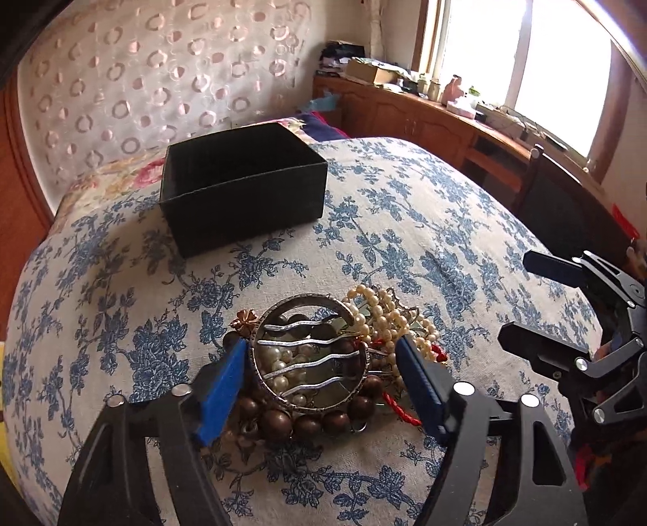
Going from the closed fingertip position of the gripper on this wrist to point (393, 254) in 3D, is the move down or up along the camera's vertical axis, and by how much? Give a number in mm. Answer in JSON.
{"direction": "up", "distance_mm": 52}

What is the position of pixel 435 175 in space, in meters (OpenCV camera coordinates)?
(0.164, -0.146, 0.317)

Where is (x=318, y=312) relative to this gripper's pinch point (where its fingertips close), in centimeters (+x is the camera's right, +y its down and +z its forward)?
(-0.3, -1.1, 3.1)

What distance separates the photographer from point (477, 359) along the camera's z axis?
145 millimetres

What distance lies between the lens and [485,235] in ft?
0.781

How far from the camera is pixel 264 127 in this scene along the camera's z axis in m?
0.238

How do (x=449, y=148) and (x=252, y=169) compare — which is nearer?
(x=252, y=169)

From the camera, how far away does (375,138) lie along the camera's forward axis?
1.255 feet

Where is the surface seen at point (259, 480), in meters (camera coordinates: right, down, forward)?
(-0.033, 0.105, 0.092)

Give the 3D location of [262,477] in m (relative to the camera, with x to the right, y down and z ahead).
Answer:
(-0.031, 0.104, 0.093)

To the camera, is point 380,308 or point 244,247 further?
point 244,247

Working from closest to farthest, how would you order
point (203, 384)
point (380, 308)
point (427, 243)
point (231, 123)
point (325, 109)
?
point (203, 384) < point (380, 308) < point (427, 243) < point (325, 109) < point (231, 123)

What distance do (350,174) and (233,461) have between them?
0.976 ft

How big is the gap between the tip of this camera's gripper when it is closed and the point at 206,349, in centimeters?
7.3

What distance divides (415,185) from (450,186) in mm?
65

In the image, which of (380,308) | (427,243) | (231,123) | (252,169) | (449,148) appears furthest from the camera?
(231,123)

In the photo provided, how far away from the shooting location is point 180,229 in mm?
156

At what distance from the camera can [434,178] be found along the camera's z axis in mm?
310

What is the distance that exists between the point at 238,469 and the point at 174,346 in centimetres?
8.4

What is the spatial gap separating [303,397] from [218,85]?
2.103m

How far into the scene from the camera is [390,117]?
1318 millimetres

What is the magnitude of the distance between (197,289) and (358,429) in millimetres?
139

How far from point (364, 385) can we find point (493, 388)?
0.102 m

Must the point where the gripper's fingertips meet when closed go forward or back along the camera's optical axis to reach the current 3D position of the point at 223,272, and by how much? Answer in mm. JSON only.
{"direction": "forward", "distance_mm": 45}

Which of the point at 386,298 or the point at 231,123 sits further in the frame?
the point at 231,123

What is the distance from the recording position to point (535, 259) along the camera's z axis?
0.136 metres

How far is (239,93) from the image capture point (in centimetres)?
148.8
